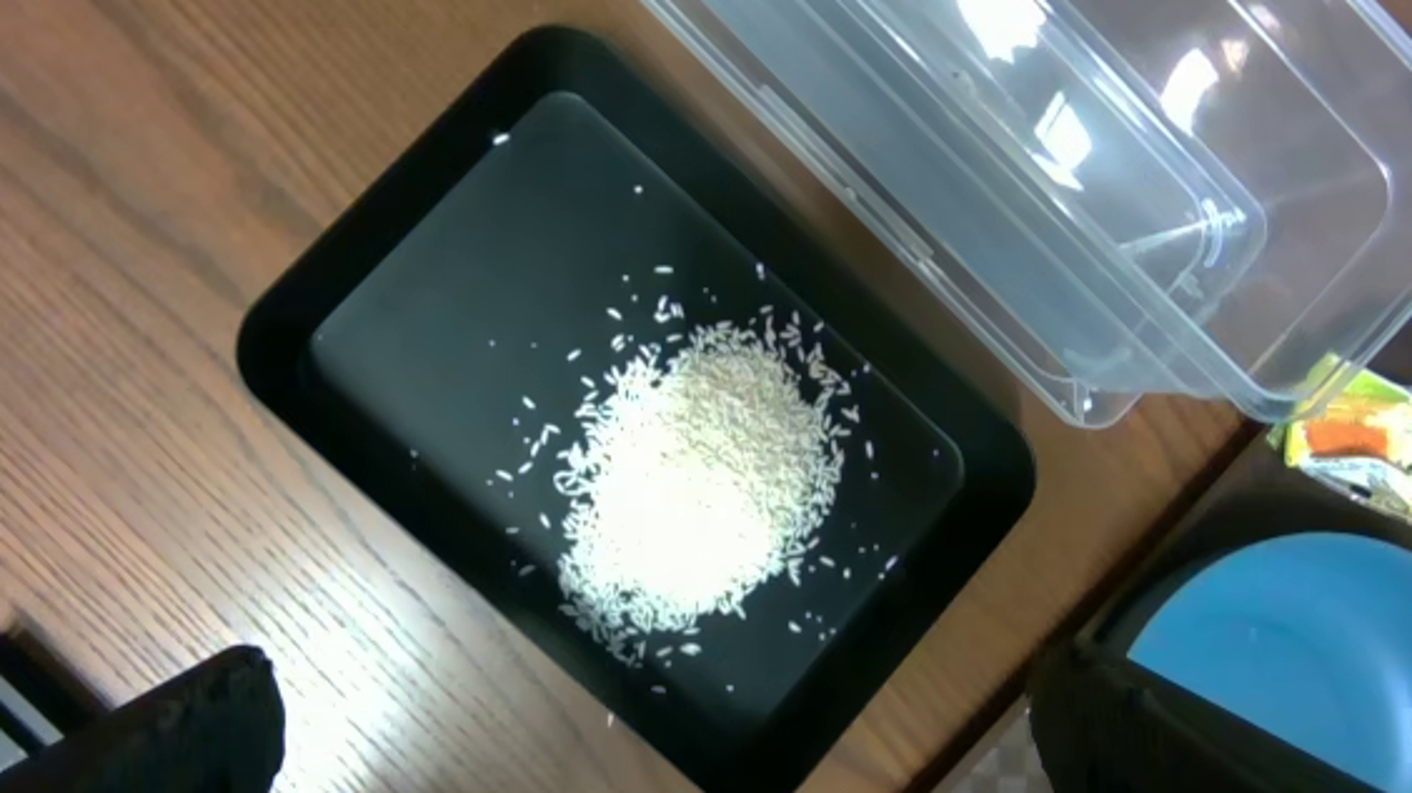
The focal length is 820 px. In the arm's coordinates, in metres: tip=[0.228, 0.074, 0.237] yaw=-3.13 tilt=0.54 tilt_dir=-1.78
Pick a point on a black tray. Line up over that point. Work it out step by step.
Black tray: at (559, 193)
Where the gripper would land: (571, 517)
Error right in the image ≈ -0.007 m
Error up in the image ≈ 0.138 m
Image right, in the arm's axes = (cos(yaw), sin(yaw)) = (cos(-3.13), sin(-3.13)) = (-1.000, -0.012)
Image up, in the arm's axes = (-sin(yaw), cos(yaw)) = (0.012, -1.000)
Move = error right * image right + error up * image up = -0.007 * (-1.000, -0.012) + 0.138 * (0.012, -1.000) = (0.009, -0.138) m
New position = tip + move = (0.228, 0.074) + (0.009, -0.138) = (0.237, -0.064) m
Length of the move = sqrt(0.009^2 + (-0.138)^2) = 0.138 m
Lined up before moving (within 0.02 m)? 0.138 >= 0.02, so no
